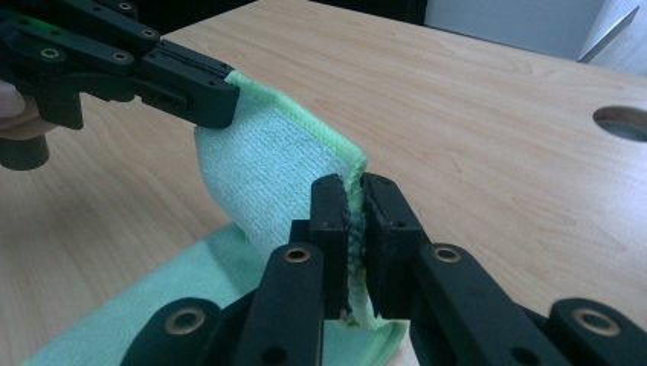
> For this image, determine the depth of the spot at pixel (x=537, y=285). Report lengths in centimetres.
17.5 centimetres.
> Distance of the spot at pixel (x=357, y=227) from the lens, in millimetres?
93 millimetres.
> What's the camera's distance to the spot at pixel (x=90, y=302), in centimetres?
19.2 centimetres.
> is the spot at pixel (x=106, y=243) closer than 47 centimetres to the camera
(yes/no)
Yes.
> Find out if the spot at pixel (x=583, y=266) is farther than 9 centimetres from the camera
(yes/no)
Yes.
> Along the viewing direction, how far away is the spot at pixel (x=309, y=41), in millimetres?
430 millimetres.
